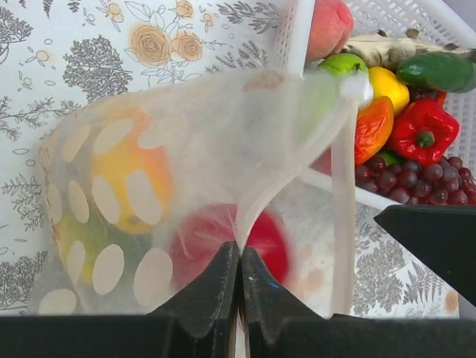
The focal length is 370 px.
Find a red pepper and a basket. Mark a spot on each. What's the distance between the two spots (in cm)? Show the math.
Red pepper: pixel (424, 133), depth ≈ 42.9 cm
Basket: pixel (393, 5), depth ≈ 43.7 cm
Difference across the image ≈ 15.8 cm
Depth difference = 43.7 - 42.9 = 0.8 cm
Total distance = √(difference across the image² + depth difference²) = √(15.8² + 0.8²) = 15.8 cm
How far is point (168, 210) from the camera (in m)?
0.176
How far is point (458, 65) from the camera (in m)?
0.471
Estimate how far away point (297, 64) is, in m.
0.322
